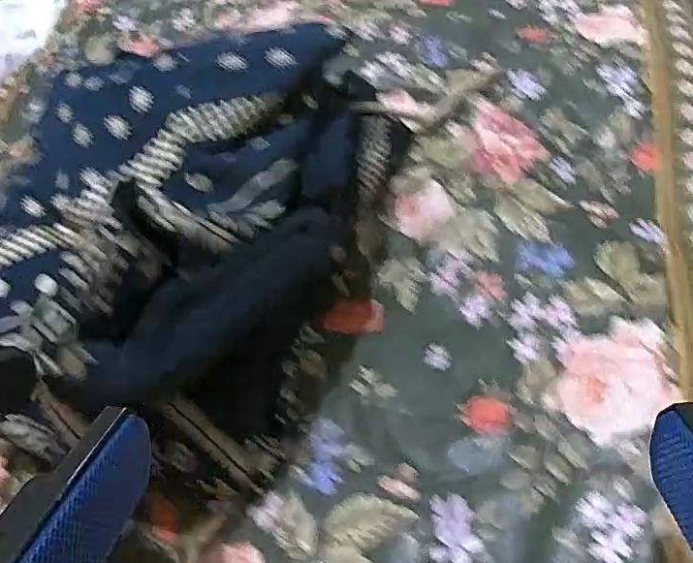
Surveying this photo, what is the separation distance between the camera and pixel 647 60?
1.109ft

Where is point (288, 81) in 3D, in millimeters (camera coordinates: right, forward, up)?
(-29, 271, 94)

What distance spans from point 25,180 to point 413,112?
0.757 feet

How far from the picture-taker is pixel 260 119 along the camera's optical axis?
10.60 inches

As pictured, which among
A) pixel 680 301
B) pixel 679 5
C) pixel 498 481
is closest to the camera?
pixel 498 481

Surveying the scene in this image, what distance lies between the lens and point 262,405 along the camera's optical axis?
24.5 centimetres

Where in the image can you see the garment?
(200,201)

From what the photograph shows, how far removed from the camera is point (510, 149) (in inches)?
12.95

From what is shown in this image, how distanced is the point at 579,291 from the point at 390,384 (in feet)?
0.315

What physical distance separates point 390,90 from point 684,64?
0.656 feet

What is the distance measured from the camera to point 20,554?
0.070 m

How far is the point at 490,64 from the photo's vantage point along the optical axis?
37.2cm

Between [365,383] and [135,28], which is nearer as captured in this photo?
[365,383]

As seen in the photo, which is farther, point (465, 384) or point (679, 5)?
point (679, 5)

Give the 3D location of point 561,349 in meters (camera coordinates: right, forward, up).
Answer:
(0.092, 0.244, -0.030)

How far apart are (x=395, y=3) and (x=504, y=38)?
0.090m

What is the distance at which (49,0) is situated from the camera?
69.7 cm

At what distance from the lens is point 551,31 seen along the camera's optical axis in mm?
377
